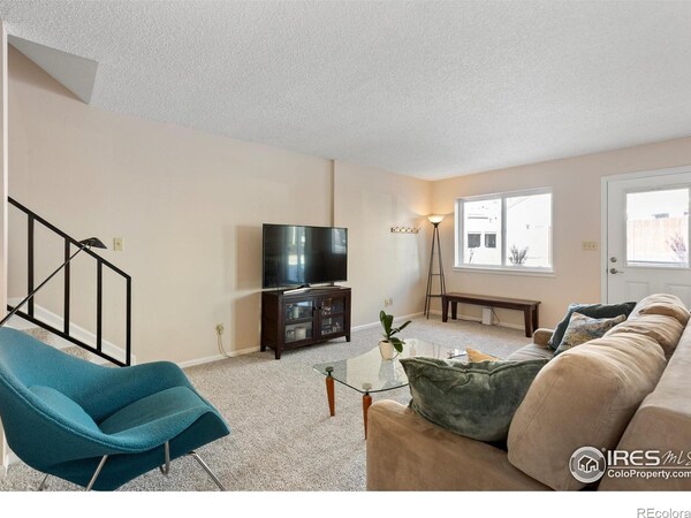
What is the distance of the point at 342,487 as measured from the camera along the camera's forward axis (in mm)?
1711

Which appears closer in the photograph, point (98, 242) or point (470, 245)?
point (98, 242)

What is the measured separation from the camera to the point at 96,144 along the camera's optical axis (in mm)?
2961

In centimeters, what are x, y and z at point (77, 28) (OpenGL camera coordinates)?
(-148, 127, -191)

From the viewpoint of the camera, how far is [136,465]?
1340mm

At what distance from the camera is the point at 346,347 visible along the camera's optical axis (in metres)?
4.20

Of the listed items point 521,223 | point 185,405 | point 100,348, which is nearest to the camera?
point 185,405

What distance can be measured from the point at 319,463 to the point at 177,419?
0.88m

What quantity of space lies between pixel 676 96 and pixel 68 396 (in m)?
4.53

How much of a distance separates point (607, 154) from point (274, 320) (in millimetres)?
4410

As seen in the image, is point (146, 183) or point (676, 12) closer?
point (676, 12)

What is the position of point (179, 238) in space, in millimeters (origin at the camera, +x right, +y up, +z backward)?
(-1637, 199, -3420)

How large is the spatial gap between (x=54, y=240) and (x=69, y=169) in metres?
0.58

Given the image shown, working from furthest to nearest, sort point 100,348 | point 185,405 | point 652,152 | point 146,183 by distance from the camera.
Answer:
point 652,152 > point 146,183 > point 100,348 > point 185,405

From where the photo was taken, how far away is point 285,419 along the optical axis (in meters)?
2.39

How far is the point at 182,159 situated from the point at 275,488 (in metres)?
3.01

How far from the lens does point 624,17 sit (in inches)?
71.6

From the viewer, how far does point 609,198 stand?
167 inches

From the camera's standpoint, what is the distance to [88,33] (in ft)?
6.44

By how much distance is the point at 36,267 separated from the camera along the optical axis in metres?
2.67

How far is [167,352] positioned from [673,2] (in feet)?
14.1

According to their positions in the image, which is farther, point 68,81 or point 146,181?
point 146,181

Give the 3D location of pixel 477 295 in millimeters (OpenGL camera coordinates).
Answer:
(2034, -559, -5407)
